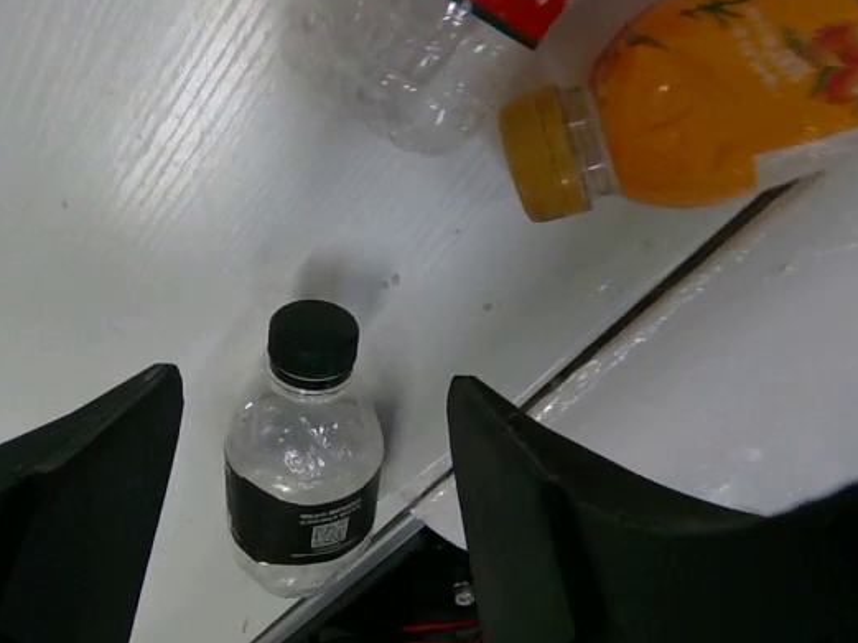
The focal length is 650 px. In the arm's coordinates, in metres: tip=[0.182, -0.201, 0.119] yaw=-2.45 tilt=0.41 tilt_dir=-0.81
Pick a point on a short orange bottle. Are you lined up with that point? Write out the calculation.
Short orange bottle: at (727, 96)
Spot straight below the gripper: (331, 228)
Gap right in the picture ≈ 0.102 m
Gap up in the picture ≈ 0.057 m
Picture right, in the arm's axes = (cos(yaw), sin(yaw)) = (cos(-2.45), sin(-2.45)) = (-0.770, -0.638)
Picture up, in the arm's axes = (-sin(yaw), cos(yaw)) = (0.638, -0.770)
Move = gap right × picture right + gap up × picture up = 0.102 × (-0.770, -0.638) + 0.057 × (0.638, -0.770) = (-0.042, -0.109) m
New position = tip + move = (0.182, -0.201) + (-0.042, -0.109) = (0.140, -0.310) m
Length of the move = √((-0.042)² + (-0.109)²) = 0.117 m
Lined up (within 0.02 m)? 0.117 ≥ 0.02, so no
